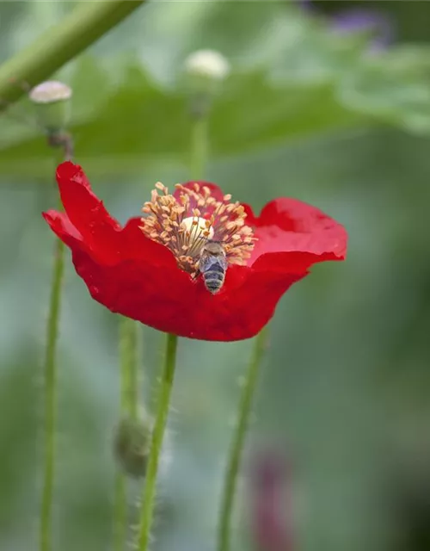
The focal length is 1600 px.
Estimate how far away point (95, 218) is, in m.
0.354
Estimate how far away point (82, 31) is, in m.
0.339
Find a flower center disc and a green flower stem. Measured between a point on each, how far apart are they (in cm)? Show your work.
Flower center disc: at (196, 225), depth ≈ 38.1 cm
Green flower stem: at (157, 443), depth ≈ 35.0 cm
Gap across the image ≈ 4.9 cm
Depth gap = 38.1 − 35.0 = 3.1 cm
Distance = √(gap across the image² + depth gap²) = √(4.9² + 3.1²) = 5.8 cm
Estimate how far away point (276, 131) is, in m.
0.523
